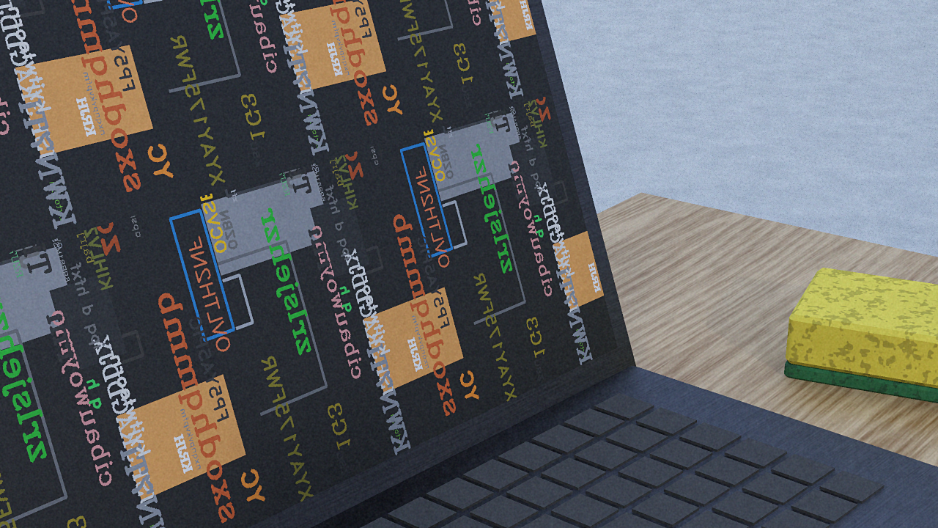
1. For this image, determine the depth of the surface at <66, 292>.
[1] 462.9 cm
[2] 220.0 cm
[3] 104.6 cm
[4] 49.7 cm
[4]
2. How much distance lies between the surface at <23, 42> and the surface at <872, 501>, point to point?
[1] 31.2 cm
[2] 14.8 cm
[1]
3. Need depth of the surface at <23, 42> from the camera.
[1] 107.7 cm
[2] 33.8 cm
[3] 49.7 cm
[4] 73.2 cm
[3]
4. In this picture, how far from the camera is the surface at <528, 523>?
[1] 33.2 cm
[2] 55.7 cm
[2]
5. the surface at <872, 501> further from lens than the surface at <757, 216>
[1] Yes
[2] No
[2]
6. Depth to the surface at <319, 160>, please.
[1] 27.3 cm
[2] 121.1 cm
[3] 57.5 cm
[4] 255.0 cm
[3]
